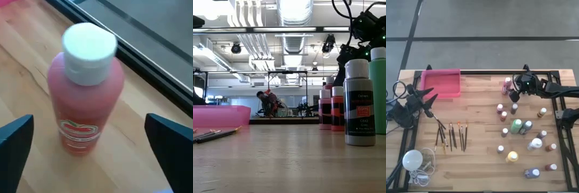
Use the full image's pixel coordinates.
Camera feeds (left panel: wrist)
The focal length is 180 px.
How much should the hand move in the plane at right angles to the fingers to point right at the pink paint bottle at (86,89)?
0.5 cm to the left, 2.2 cm up
